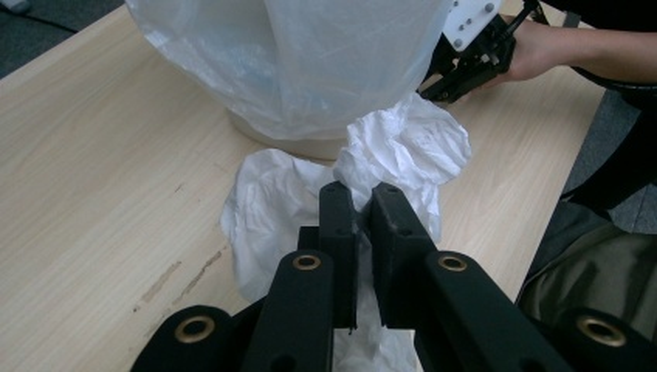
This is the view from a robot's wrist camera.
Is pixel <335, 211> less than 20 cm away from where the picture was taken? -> yep
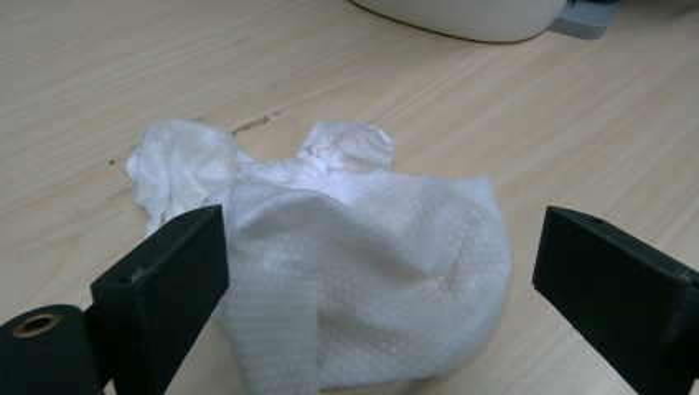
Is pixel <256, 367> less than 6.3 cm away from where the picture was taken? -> nope
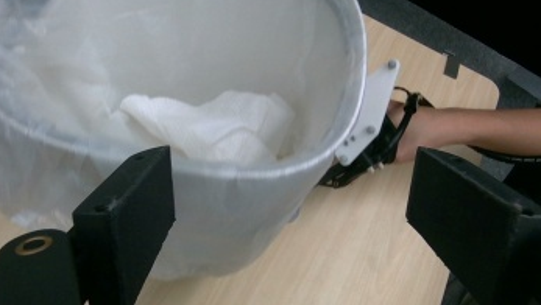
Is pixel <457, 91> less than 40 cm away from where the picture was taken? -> nope
